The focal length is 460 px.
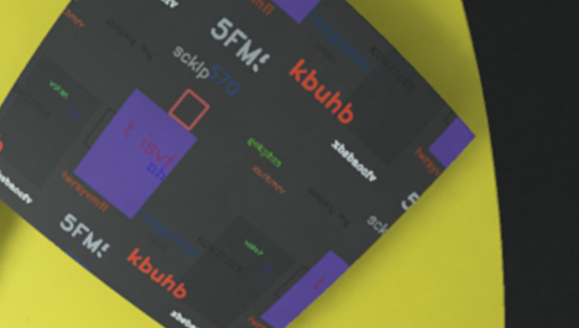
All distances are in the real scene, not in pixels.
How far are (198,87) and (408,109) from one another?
0.097 metres

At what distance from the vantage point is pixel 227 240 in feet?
0.723

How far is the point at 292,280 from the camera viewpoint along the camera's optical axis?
0.751 feet

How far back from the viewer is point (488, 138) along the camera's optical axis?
0.244 m

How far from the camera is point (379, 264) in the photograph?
0.258 m

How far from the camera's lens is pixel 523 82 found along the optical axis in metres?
0.931

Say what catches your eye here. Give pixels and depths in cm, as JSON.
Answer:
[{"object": "box", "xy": [214, 129], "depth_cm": 20.6}]

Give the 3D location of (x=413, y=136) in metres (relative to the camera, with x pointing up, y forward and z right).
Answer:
(0.013, 0.215, 0.059)

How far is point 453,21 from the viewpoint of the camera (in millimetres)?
226

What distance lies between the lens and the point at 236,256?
0.731 feet

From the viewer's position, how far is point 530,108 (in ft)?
3.108

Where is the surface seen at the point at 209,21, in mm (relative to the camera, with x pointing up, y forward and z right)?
(63, 193, -34)
